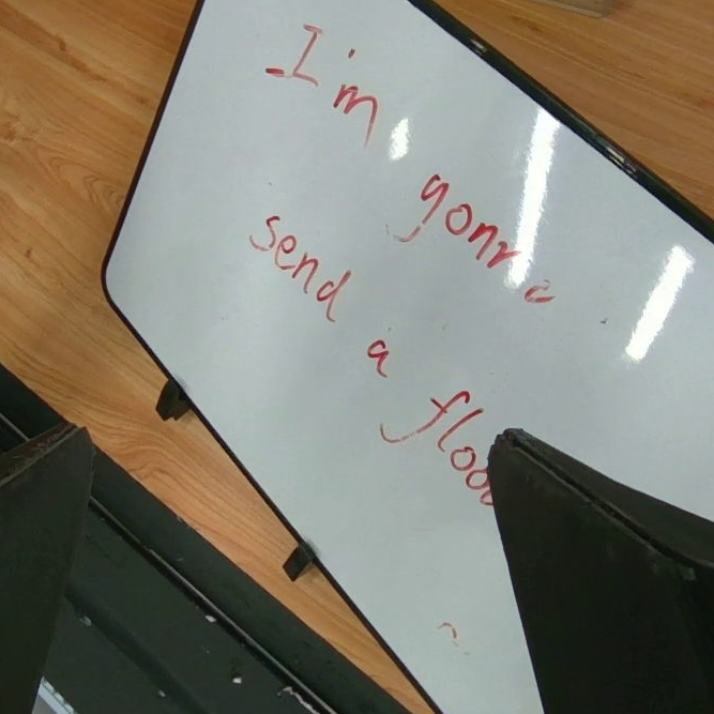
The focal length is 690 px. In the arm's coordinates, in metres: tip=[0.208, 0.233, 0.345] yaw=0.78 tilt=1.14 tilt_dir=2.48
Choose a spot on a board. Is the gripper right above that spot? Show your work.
Board: pixel (513, 300)
Spot straight below the gripper: (409, 493)
Error right in the image ≈ 0.059 m
Error up in the image ≈ 0.082 m
Image right, in the arm's axes = (cos(yaw), sin(yaw)) = (cos(0.78), sin(0.78)) = (0.711, 0.703)
Image up, in the arm's axes = (-sin(yaw), cos(yaw)) = (-0.703, 0.711)
Move = error right × image right + error up × image up = 0.059 × (0.711, 0.703) + 0.082 × (-0.703, 0.711) = (-0.016, 0.100) m
Goal = tip + move = (0.208, 0.233) + (-0.016, 0.100) = (0.192, 0.333) m
Distance to move = √((-0.016)² + 0.100²) = 0.101 m
Lined up (within 0.02 m)? 0.101 ≥ 0.02, so no
